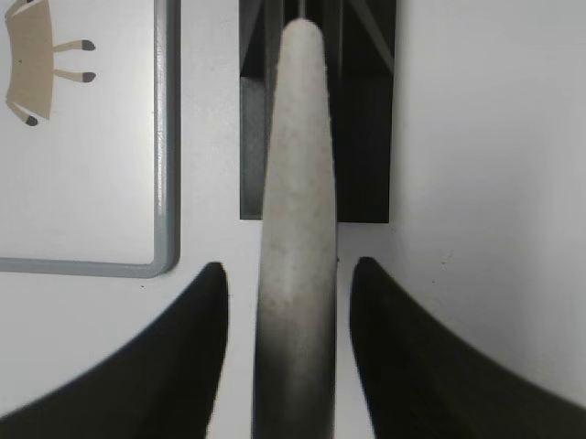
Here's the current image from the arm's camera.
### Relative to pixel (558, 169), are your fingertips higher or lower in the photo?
lower

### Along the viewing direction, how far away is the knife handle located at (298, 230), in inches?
3.9

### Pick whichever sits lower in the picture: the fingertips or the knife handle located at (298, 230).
the fingertips

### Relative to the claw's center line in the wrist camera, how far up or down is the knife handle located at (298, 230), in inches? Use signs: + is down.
-1.1

